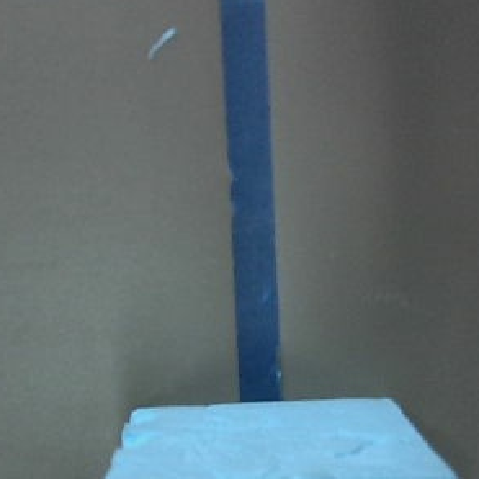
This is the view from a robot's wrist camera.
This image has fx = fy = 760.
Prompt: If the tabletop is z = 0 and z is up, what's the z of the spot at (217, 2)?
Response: About 0.0 centimeters.

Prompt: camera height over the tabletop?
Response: About 17.4 centimeters.

